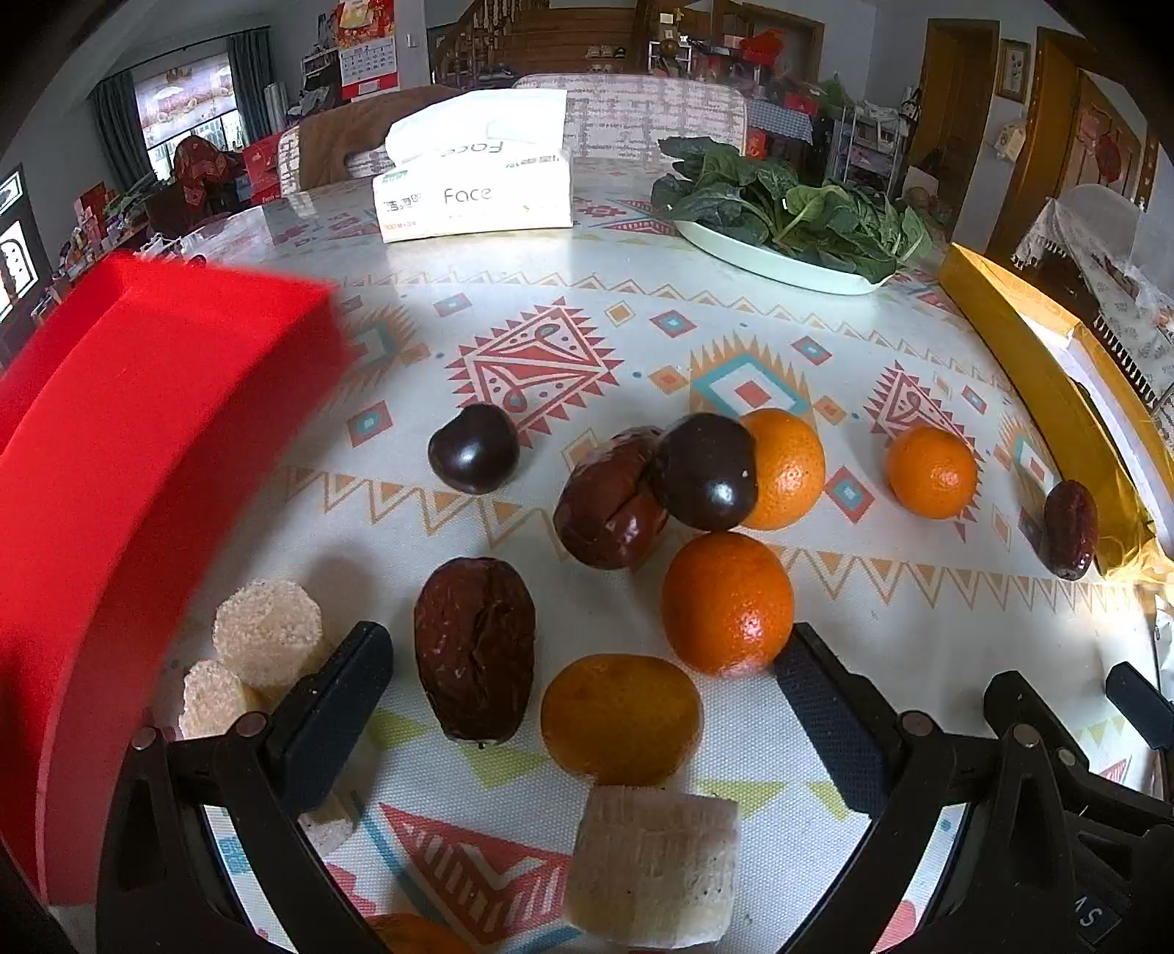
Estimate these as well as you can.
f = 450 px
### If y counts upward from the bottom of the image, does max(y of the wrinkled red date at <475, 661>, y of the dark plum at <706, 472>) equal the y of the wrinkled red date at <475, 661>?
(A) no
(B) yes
A

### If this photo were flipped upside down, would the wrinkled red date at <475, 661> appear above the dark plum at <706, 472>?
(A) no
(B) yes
B

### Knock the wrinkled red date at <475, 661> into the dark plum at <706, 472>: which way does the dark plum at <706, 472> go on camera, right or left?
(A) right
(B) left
A

